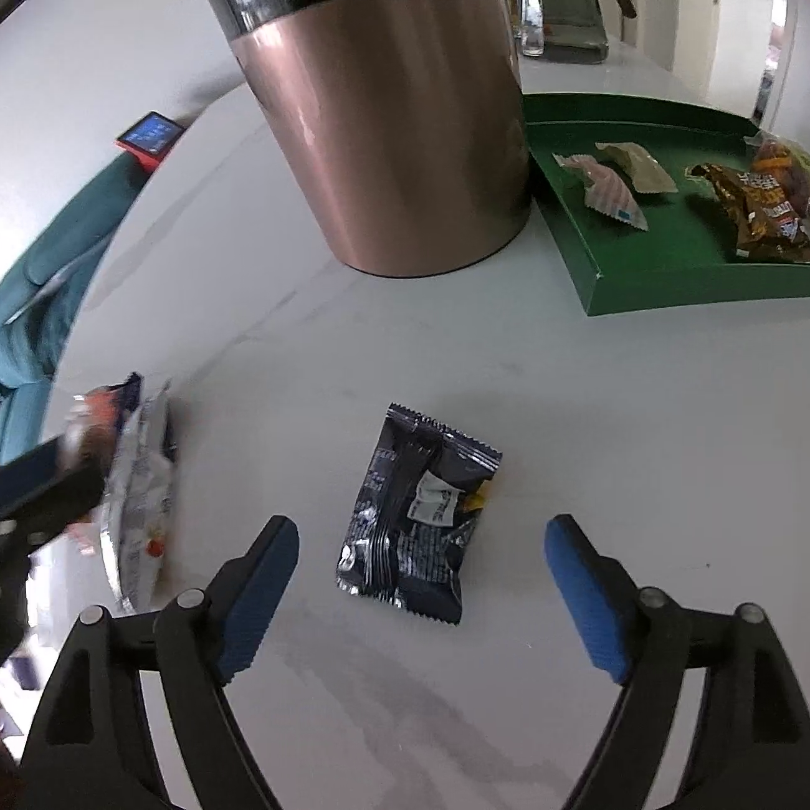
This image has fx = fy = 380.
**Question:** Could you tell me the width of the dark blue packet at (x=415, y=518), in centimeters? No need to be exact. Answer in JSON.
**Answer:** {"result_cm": 5}

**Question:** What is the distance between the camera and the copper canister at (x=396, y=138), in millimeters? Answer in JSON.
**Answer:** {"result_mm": 133}

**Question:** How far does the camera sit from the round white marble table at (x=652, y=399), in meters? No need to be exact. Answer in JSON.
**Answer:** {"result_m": 0.17}

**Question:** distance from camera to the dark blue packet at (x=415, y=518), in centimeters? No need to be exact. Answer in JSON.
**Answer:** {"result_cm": 15}

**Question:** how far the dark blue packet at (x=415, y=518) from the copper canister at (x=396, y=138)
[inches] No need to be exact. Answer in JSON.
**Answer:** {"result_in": 6}

